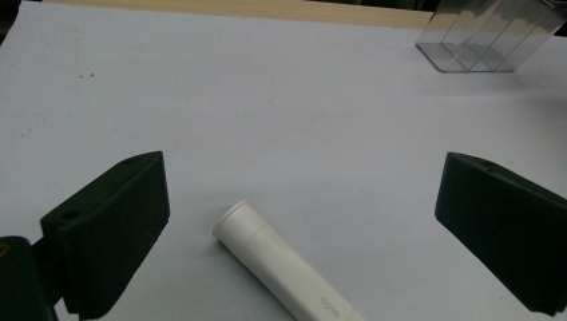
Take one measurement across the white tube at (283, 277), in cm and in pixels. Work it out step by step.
Physical size ≈ 2.4 cm
Edges: (270, 291), (303, 258)
Size in pixels = sqrt((303 - 270)^2 + (291 - 258)^2) = 47 px
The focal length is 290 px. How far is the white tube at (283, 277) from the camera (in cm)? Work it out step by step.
Distance = focal length * physical size / size in pixels = 290 * 2.4 / 47 = 14.8 cm
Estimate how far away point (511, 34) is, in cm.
31.8
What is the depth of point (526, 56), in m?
0.355
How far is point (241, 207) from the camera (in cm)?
15.6
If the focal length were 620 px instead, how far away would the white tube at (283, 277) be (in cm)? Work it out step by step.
Distance = focal length * physical size / size in pixels = 620 * 2.4 / 47 = 31.7 cm
